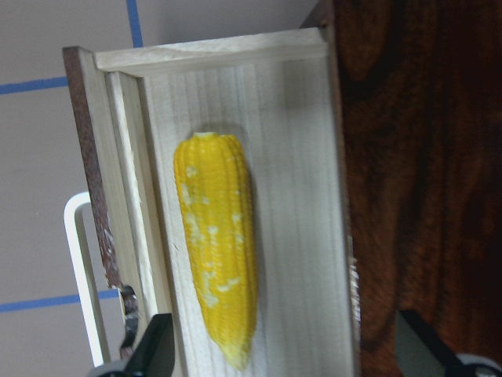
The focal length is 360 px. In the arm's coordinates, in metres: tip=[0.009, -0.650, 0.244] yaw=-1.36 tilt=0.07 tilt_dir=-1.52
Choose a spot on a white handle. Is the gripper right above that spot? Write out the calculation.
White handle: pixel (74, 219)
Going straight down, the gripper lands at: (260, 247)
Gap right in the picture ≈ -0.123 m
Gap up in the picture ≈ 0.031 m
Picture right, in the arm's axes = (cos(yaw), sin(yaw)) = (cos(-1.36), sin(-1.36)) = (0.209, -0.978)
Picture up, in the arm's axes = (-sin(yaw), cos(yaw)) = (0.978, 0.209)
Move = gap right × picture right + gap up × picture up = -0.123 × (0.209, -0.978) + 0.031 × (0.978, 0.209) = (0.005, 0.127) m
Goal = tip + move = (0.009, -0.650) + (0.005, 0.127) = (0.014, -0.523) m
Length of the move = √(0.005² + 0.127²) = 0.127 m
Lined up (within 0.02 m)? 0.127 ≥ 0.02, so no
